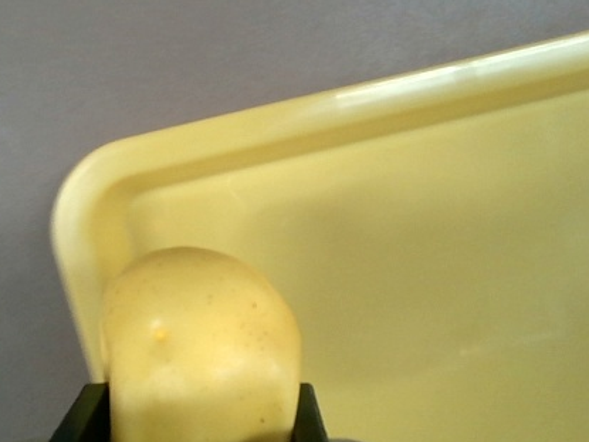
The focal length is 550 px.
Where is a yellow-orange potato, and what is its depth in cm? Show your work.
Pixel: (197, 378)
Opposite edges: (111, 403), (296, 409)
Size in the image = √((296 - 111)² + (409 - 403)²) = 185 px
True size ≈ 4.4 cm
Distance = focal length · true size / size in the image = 550 · 4.4 / 185 = 13.1 cm
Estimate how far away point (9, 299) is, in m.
0.25
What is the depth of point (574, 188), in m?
0.25
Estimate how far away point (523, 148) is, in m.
0.25
